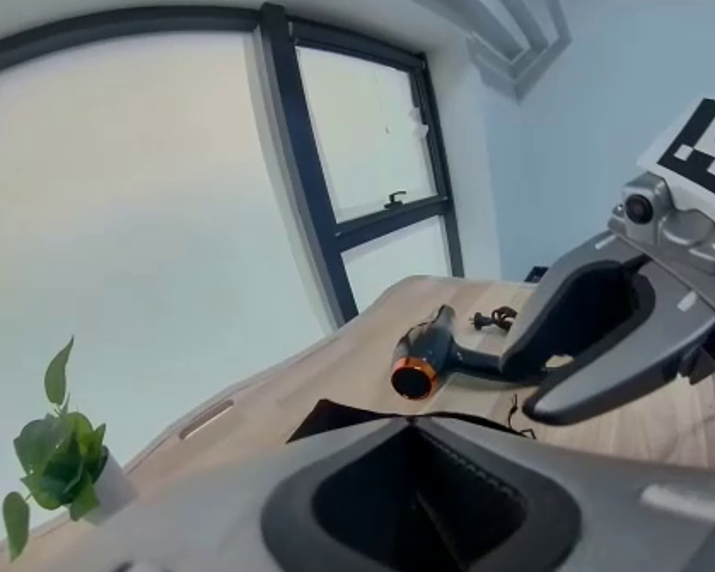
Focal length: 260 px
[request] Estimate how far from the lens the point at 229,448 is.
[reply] Close to 34.9 cm.
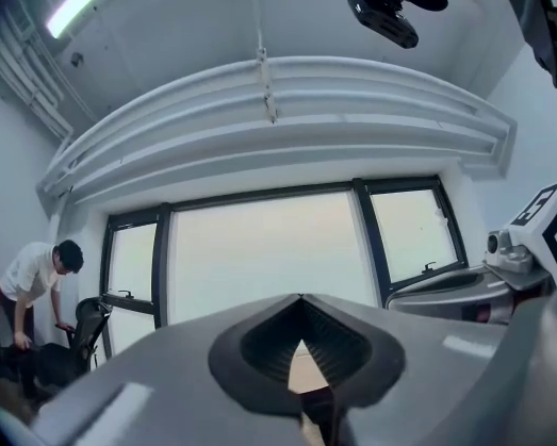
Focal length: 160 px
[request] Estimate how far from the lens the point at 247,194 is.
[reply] Close to 124.6 cm.
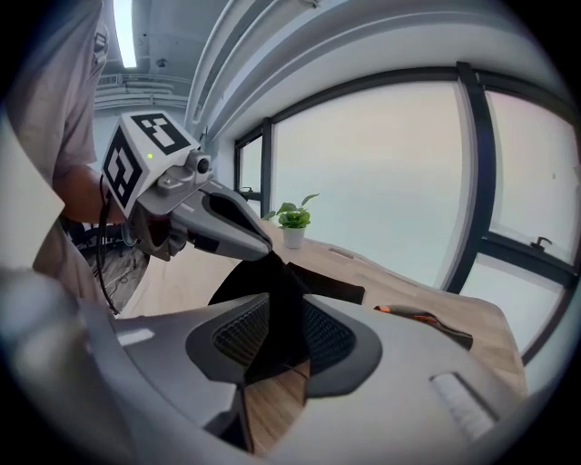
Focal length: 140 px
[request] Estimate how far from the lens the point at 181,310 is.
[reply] Close to 23.0 cm.
